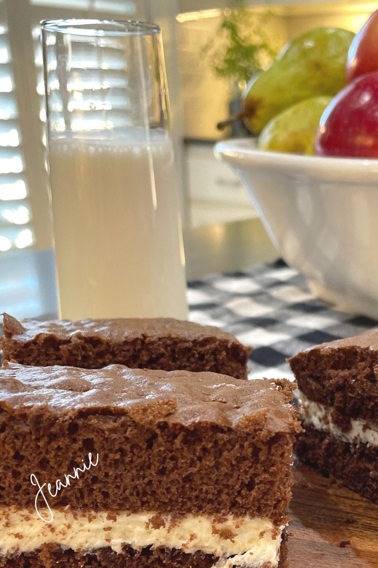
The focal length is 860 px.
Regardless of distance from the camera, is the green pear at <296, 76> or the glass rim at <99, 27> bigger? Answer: The green pear.
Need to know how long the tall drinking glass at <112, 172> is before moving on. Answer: 0.142 meters.
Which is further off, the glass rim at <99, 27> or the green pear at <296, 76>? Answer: The green pear.
